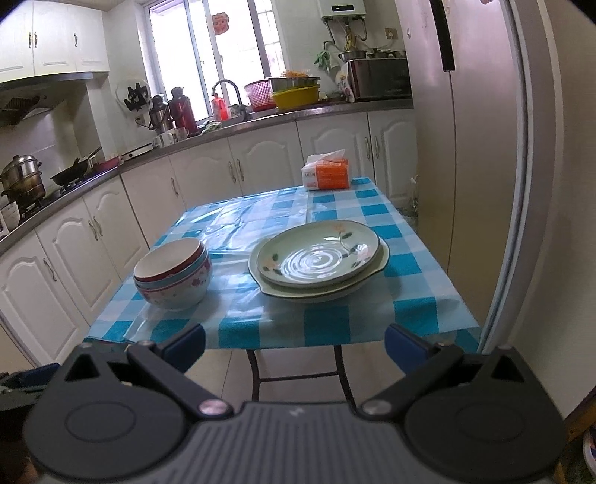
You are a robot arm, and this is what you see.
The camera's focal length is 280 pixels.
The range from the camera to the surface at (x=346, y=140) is 1.348 m.
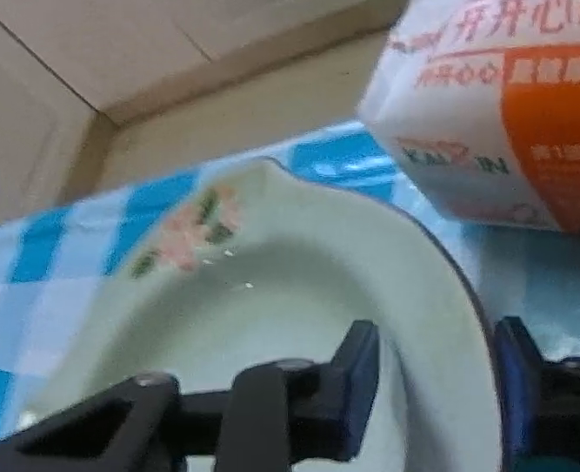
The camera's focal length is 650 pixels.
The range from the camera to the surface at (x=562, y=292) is 0.167 m.
